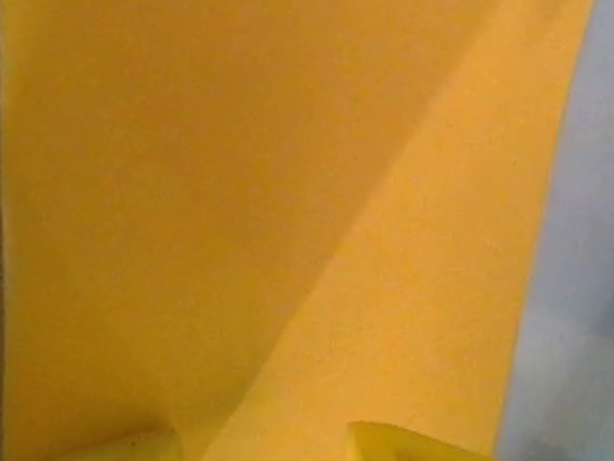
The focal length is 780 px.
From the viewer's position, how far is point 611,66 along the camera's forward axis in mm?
139

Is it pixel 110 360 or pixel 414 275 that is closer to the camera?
pixel 110 360

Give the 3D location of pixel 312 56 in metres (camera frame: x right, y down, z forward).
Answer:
(0.001, -0.020, 0.087)

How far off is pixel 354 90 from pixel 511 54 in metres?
0.03

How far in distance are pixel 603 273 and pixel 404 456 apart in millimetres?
100

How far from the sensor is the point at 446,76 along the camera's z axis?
0.11m

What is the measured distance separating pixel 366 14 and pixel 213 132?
25 millimetres

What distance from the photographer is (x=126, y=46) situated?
0.07 meters

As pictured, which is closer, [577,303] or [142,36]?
[142,36]

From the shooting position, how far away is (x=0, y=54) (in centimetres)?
6.2

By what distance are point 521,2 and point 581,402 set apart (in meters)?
0.11

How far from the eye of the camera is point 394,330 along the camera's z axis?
11.9cm

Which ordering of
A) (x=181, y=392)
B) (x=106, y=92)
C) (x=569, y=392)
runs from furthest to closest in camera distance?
(x=569, y=392) > (x=181, y=392) > (x=106, y=92)

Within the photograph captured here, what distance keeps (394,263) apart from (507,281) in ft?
0.11

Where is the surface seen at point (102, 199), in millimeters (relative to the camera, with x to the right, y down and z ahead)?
(-20, -3, 75)

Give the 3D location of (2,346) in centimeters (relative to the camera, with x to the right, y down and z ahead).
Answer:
(-2.9, 1.1, 7.3)

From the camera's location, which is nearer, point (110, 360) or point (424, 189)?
point (110, 360)

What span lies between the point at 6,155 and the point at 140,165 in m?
0.01

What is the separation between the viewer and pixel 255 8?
7.9 centimetres

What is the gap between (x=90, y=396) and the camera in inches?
3.23

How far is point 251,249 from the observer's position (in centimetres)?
9.2

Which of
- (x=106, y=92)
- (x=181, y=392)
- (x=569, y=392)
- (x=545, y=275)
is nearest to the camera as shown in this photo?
(x=106, y=92)

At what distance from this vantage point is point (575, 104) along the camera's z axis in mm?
134
